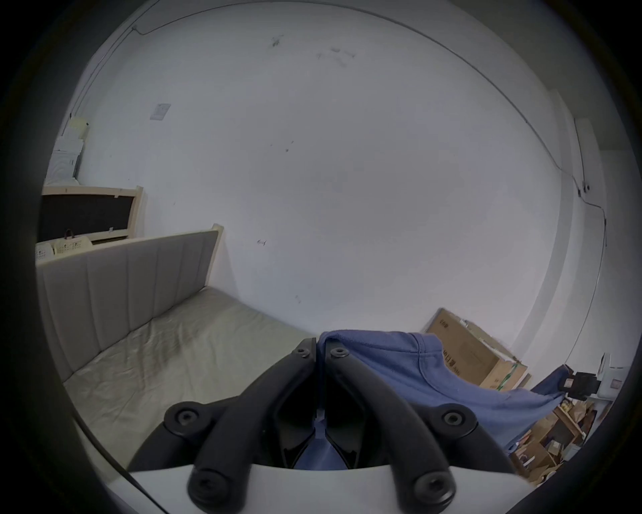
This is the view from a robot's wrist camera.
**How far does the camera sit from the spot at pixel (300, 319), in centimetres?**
113.1 centimetres

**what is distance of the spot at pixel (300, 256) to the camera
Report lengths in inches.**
41.9 inches

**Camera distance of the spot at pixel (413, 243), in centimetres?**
103.0 centimetres

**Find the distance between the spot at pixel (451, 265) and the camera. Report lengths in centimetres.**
104.0 centimetres

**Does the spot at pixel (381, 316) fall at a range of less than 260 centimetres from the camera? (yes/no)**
yes

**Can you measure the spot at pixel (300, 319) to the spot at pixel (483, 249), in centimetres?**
133.3 centimetres

